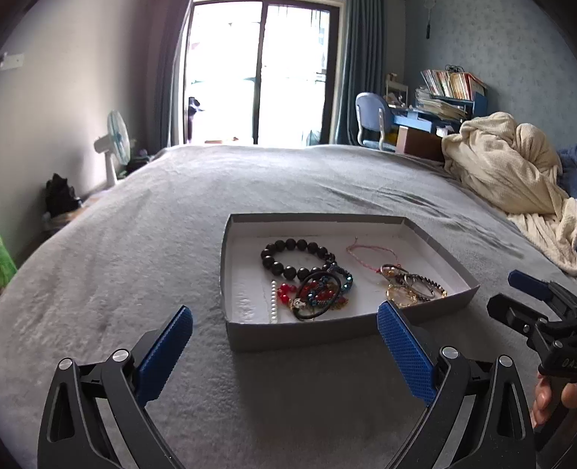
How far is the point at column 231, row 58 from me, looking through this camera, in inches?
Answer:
82.2 inches
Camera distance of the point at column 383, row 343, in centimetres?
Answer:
17.8 centimetres
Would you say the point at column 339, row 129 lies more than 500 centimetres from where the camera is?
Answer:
no
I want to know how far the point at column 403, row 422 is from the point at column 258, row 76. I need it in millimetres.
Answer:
2826 millimetres
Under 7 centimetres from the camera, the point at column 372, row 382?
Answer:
no
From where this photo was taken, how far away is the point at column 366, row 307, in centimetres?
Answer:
22.1 centimetres
